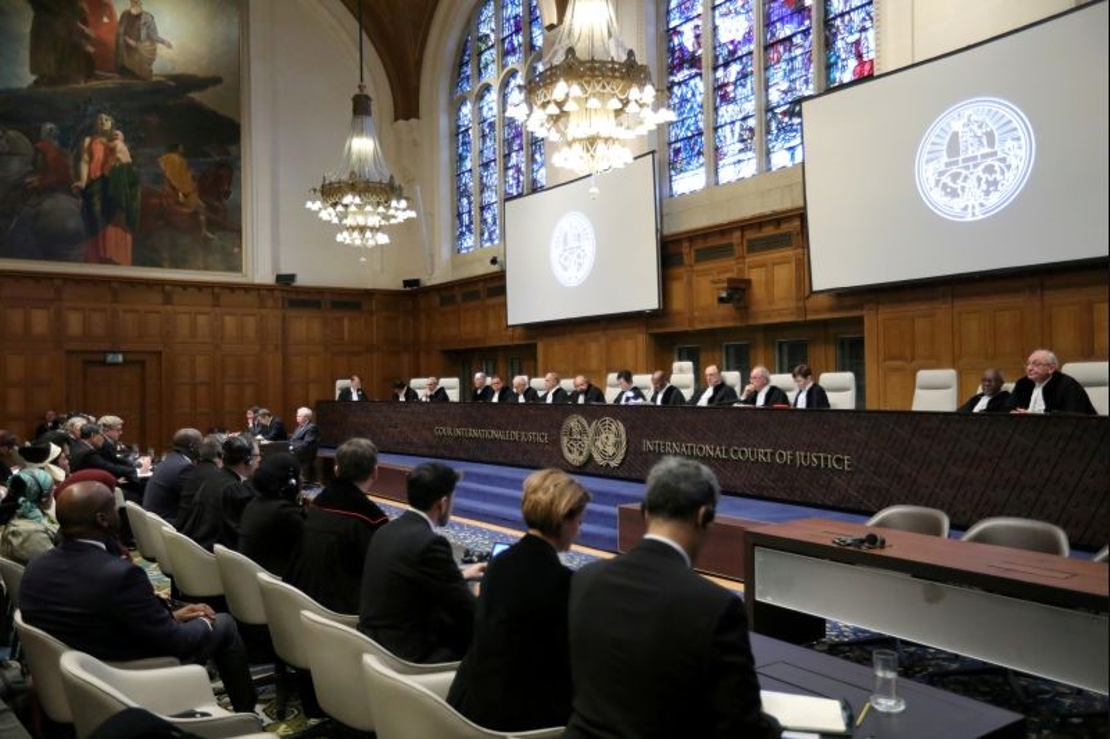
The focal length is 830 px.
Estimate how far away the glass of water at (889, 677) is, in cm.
202.7
